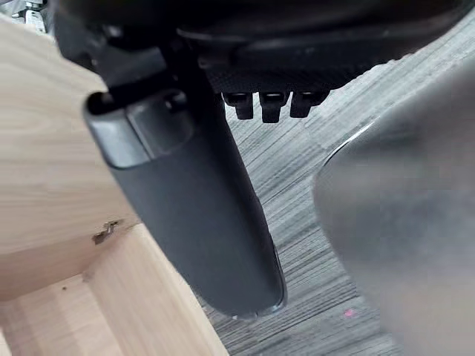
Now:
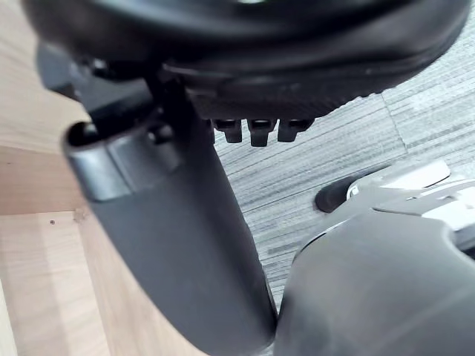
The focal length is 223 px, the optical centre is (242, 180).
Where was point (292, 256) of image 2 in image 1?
hidden
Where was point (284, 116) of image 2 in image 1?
on the gripper
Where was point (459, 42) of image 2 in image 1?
hidden
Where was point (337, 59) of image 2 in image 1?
on the gripper
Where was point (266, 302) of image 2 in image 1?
on the gripper
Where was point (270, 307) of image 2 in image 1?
on the gripper
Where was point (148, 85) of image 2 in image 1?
on the gripper
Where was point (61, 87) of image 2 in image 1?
on the gripper
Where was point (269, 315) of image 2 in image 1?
on the gripper
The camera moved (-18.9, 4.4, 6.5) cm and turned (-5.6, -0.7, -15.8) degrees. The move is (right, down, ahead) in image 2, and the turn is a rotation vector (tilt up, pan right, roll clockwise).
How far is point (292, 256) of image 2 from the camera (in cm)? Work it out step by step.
Same point in image 1: hidden, so can't triangulate
Depth ≈ 57.8 cm
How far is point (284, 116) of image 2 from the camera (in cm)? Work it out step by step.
Same point in image 1: it moves with the camera, so can't triangulate
Depth ≈ 7.3 cm
